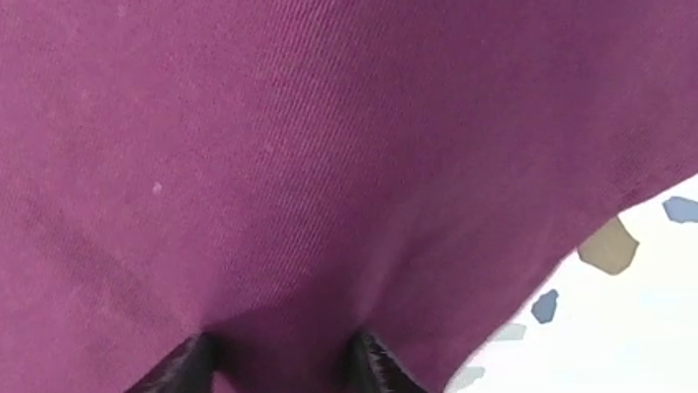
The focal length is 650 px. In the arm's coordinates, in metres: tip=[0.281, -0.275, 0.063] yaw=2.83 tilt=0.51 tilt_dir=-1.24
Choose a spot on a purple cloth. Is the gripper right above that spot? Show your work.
Purple cloth: pixel (281, 94)
Spot straight below the gripper: (283, 342)
Gap right in the picture ~ 0.004 m
Gap up in the picture ~ 0.059 m
Picture right, in the arm's axes = (cos(yaw), sin(yaw)) = (cos(2.83), sin(2.83)) = (-0.952, 0.307)
Picture up, in the arm's axes = (-sin(yaw), cos(yaw)) = (-0.307, -0.952)
Move = gap right * picture right + gap up * picture up = 0.004 * (-0.952, 0.307) + 0.059 * (-0.307, -0.952) = (-0.022, -0.055) m
Target = tip + move = (0.281, -0.275) + (-0.022, -0.055) = (0.259, -0.330) m
Length of the move = sqrt((-0.022)**2 + (-0.055)**2) = 0.059 m
Lined up (within 0.02 m)? 0.059 >= 0.02, so no
